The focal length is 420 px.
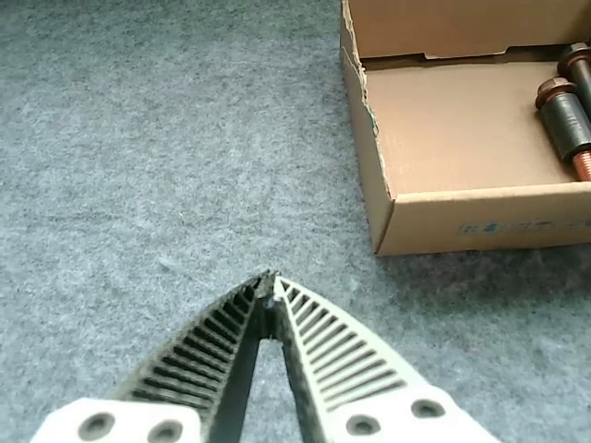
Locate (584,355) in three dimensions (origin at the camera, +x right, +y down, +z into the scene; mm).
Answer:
(122, 57, 175)

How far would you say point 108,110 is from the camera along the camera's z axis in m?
0.26

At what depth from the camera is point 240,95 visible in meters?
0.26

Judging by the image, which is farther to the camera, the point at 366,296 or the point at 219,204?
the point at 219,204

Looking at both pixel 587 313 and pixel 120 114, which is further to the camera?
pixel 120 114

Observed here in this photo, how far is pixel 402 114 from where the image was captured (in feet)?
0.79

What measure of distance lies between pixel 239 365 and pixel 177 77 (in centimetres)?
21.9

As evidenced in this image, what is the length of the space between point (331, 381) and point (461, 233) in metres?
0.12

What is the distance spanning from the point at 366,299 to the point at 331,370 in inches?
4.04

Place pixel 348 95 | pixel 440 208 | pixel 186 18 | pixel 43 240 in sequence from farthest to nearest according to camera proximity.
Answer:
pixel 186 18
pixel 348 95
pixel 43 240
pixel 440 208

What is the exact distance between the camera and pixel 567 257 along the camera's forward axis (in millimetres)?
196

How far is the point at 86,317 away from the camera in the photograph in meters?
0.19

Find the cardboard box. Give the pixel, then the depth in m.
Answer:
(480, 222), 0.172 m

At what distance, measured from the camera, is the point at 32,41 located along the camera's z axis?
0.962 ft

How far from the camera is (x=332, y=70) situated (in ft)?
0.87

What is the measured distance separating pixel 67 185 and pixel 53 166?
0.02m

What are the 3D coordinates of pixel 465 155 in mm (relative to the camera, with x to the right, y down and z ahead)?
(92, -35, 225)

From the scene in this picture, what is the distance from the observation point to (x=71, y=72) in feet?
0.91
